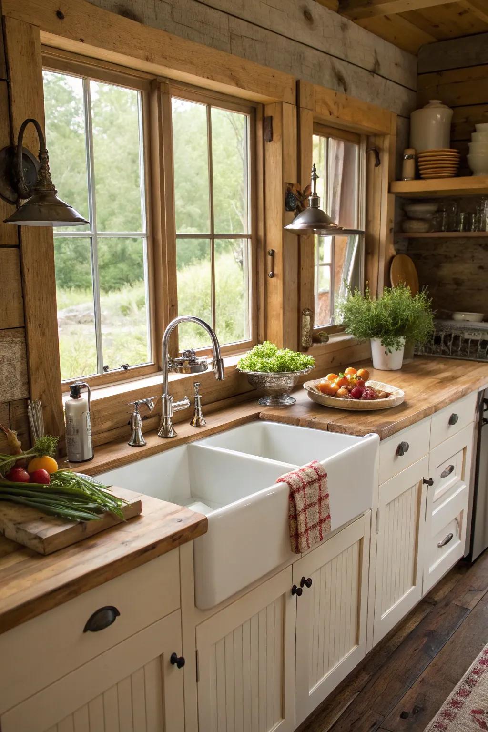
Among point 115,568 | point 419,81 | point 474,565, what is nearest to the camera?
point 115,568

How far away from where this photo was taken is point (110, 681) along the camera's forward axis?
1332 mm

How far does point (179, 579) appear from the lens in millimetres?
1490

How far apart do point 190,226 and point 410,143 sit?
1823 millimetres

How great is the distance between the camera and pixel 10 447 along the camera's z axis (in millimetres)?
1701

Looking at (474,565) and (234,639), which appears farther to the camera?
(474,565)

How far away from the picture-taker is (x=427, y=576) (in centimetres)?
278

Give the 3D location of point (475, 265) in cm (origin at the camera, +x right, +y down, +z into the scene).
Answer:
(131, -57, 372)

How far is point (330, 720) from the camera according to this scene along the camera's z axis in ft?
7.02

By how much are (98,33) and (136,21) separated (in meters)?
0.17

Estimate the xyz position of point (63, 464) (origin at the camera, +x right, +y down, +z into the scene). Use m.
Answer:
(-0.51, 0.28, 1.87)

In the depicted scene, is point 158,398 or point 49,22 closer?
point 49,22

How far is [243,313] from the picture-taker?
2.80 meters

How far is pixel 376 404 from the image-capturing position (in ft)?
8.11

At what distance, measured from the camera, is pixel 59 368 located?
190 cm

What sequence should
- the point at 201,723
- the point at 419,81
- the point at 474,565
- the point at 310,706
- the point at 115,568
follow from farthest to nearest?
the point at 419,81 > the point at 474,565 > the point at 310,706 > the point at 201,723 > the point at 115,568

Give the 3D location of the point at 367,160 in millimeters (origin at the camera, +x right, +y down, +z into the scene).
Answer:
(659, -1100, 3516)

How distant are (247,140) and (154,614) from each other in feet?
6.42

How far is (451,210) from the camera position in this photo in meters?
3.64

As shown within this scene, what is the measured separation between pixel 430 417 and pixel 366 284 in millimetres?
1206

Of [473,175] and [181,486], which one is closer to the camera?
[181,486]

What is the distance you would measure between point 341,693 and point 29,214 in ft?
6.08

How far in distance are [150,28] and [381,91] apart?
1723 mm
